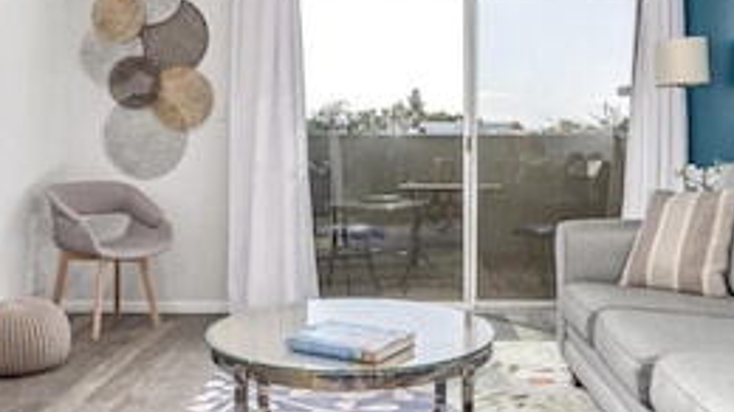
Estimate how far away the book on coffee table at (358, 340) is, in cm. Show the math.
Edges: (289, 336), (410, 351)
Real size ≈ 34.0 cm
Size in pixels = √((410 − 289)² + (351 − 336)²) = 122 px
Focal length ≈ 850 px
Depth = focal length × real size ÷ size in pixels = 850 × 34.0 ÷ 122 = 236.9 cm
